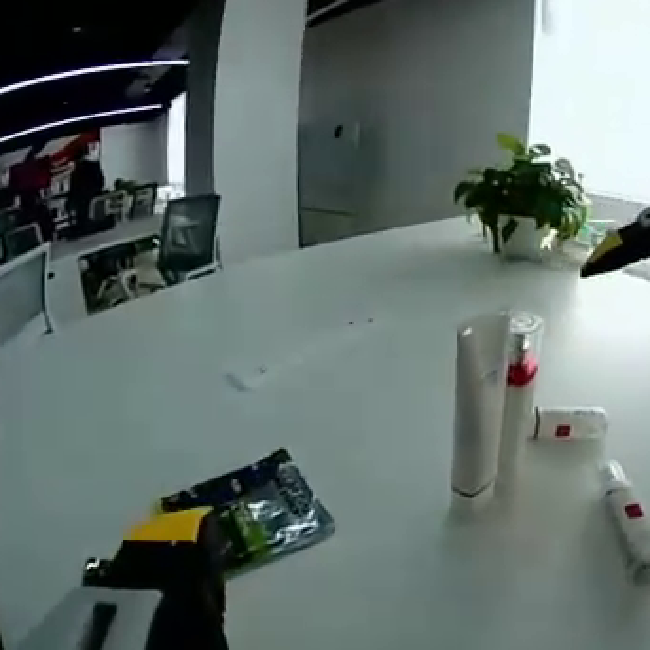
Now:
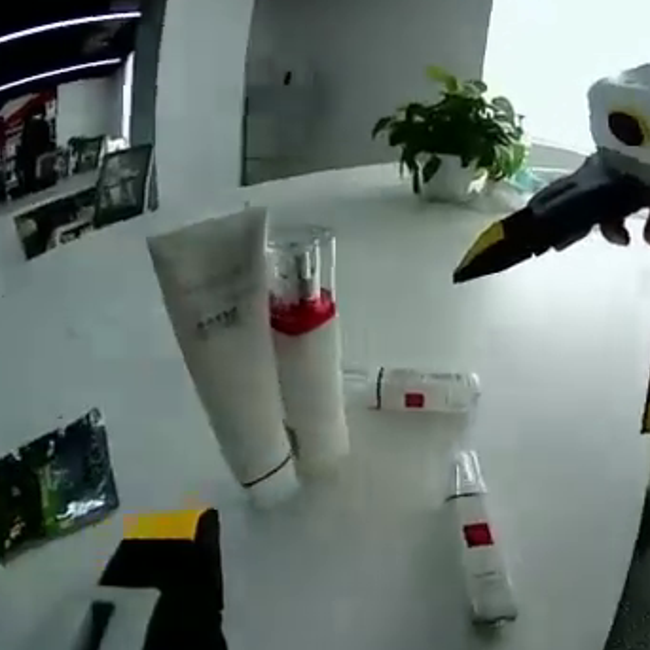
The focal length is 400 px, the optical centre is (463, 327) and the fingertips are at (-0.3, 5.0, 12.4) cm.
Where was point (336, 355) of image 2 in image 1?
[533, 399]
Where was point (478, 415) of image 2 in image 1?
[608, 439]
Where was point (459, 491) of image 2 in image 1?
[611, 488]
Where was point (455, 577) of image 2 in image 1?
[616, 543]
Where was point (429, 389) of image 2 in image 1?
[574, 422]
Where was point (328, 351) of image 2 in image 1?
[531, 396]
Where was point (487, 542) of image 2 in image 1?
[640, 515]
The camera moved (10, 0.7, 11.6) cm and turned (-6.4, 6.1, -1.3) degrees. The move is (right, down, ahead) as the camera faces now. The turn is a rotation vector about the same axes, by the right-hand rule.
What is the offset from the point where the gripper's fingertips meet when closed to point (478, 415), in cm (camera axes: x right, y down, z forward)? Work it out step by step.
Match in image 1: (608, 439)
Lens distortion: too large to triangulate
Depth by eye ≈ 33.2 cm
Right of the camera = (x - centre x) * depth / focal length = (478 - 463) * 33.2 / 400 = 1.2 cm
Down from the camera = (y - centre y) * depth / focal length = (415 - 327) * 33.2 / 400 = 7.3 cm
Offset = (right, down, depth) - fingertips = (1.2, 7.3, 33.2) - (-0.3, 5.0, 12.4) = (1.5, 2.3, 20.8) cm
Between the fingers? no
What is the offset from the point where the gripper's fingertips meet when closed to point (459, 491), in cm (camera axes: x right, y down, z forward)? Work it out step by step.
Match in image 1: (611, 488)
Lens distortion: too large to triangulate
Depth by eye ≈ 23.1 cm
Right of the camera ≈ -0.3 cm
Down from the camera ≈ 10.1 cm
Offset = (right, down, depth) - fingertips = (-0.3, 10.1, 23.1) - (-0.3, 5.0, 12.4) = (0.0, 5.1, 10.7) cm
Between the fingers? no
